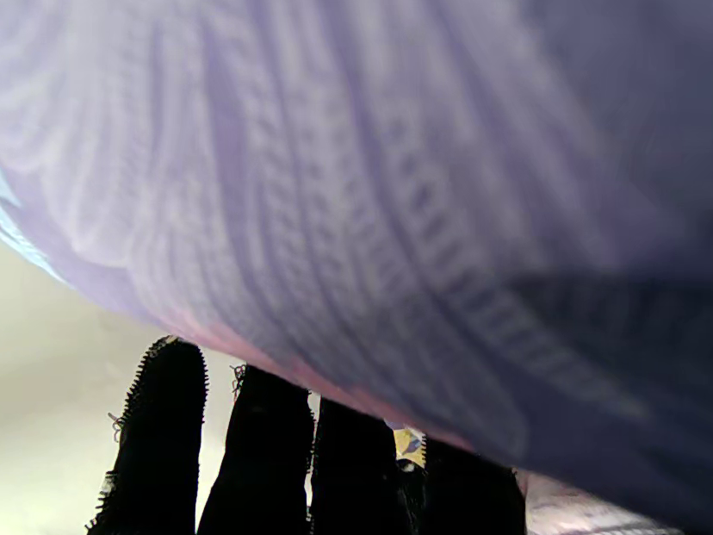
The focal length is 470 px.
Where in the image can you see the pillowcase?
(404,177)

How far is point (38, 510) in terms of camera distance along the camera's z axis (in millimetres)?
560

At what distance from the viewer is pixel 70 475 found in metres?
0.575

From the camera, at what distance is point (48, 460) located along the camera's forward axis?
563 mm

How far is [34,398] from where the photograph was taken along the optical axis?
0.563m

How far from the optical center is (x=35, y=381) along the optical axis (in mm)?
567

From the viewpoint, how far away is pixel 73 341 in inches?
23.29

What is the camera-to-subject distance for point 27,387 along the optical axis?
562 mm

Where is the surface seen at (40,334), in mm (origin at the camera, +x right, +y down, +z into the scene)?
(-399, 85, 578)

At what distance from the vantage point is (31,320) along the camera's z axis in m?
0.576

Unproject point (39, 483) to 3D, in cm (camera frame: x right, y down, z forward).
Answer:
(-39.1, 26.6, 55.9)
